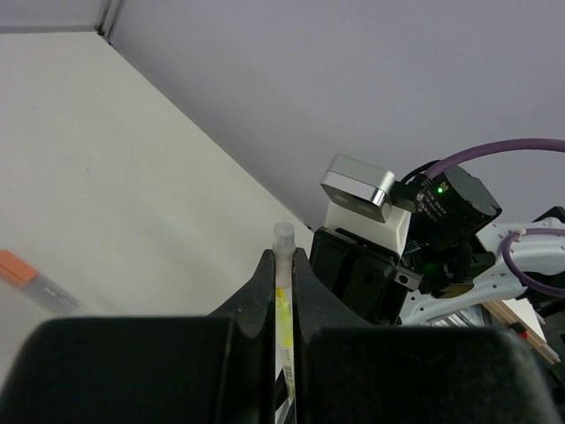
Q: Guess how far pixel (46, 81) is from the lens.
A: approximately 56.5 cm
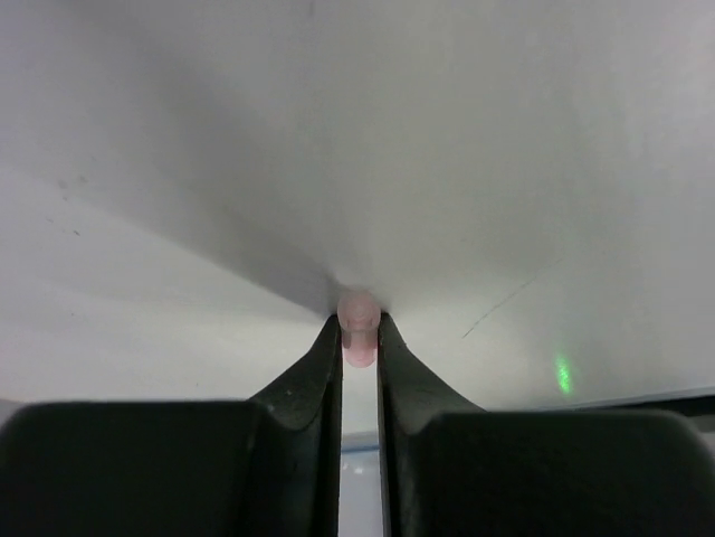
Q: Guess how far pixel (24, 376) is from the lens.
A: approximately 21.8 cm
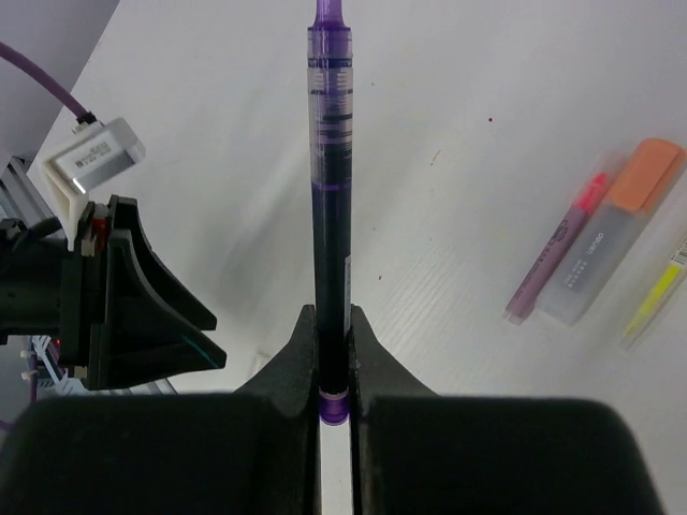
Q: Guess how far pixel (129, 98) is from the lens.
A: approximately 51.0 cm
